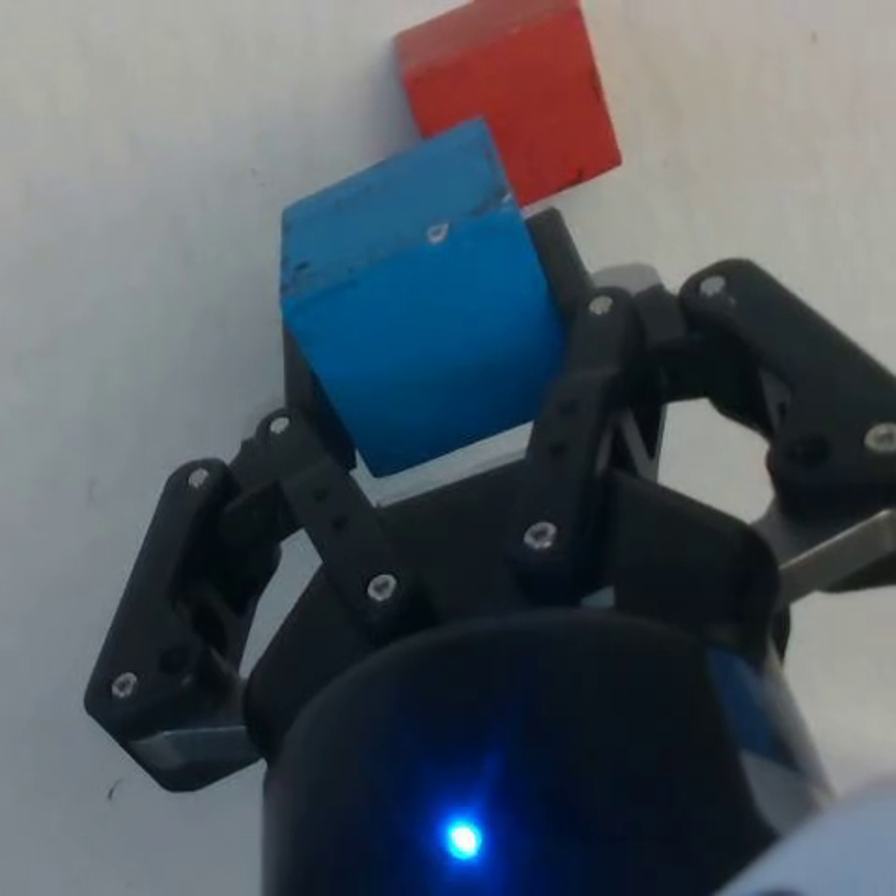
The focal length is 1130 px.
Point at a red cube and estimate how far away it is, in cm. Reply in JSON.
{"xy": [508, 64], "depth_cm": 30.8}
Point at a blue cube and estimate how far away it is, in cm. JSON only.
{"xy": [420, 318], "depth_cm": 19.9}
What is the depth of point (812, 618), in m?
0.47
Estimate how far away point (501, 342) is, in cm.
20.0
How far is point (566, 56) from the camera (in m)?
0.31
